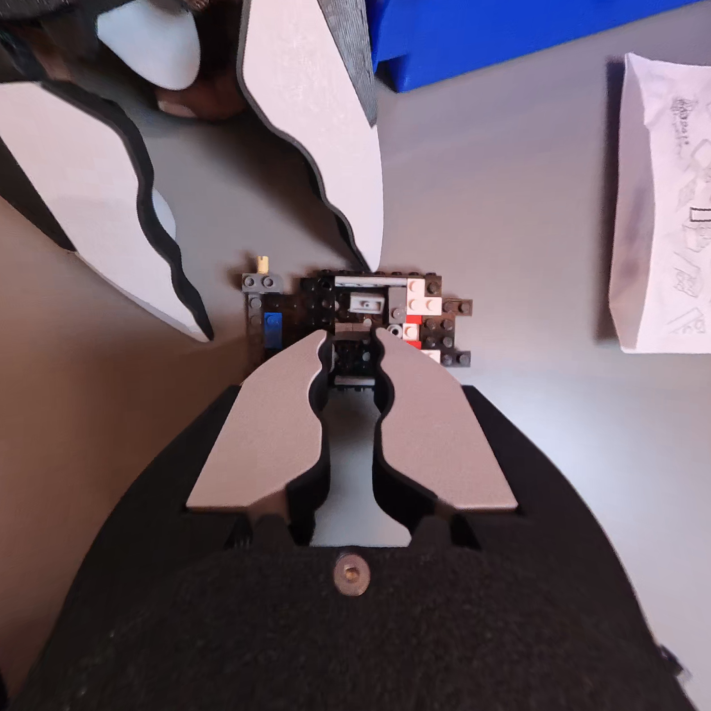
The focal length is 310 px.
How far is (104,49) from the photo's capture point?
0.138 metres

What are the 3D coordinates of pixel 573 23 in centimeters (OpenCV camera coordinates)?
(9.6, -14.7, 13.9)

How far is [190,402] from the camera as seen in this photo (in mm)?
149

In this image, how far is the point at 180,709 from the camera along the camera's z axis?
0.038 m

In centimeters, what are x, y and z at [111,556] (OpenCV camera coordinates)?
(-4.3, 3.5, 5.5)

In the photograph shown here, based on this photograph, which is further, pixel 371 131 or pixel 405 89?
pixel 405 89

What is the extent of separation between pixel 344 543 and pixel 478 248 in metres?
0.161

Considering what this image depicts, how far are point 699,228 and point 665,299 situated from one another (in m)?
0.040

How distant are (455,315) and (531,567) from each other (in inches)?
4.48

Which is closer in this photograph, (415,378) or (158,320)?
(415,378)

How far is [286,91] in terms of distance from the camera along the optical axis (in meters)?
0.087

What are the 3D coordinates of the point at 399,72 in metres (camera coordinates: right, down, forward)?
(0.019, -0.122, 0.135)

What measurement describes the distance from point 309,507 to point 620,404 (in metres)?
0.171

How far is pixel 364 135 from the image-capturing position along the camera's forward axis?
0.328 ft

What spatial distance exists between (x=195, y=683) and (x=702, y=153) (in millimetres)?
263

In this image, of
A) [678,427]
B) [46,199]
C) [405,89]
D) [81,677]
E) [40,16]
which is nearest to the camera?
[81,677]

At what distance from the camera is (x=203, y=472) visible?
69 mm

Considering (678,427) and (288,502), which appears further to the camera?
(678,427)

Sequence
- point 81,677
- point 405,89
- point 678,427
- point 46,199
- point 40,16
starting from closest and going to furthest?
point 81,677
point 40,16
point 46,199
point 405,89
point 678,427

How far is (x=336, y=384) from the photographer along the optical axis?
0.479 feet

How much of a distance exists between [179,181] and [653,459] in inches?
10.73

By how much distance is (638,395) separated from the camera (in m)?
0.164

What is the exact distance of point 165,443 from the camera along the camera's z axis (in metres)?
0.149
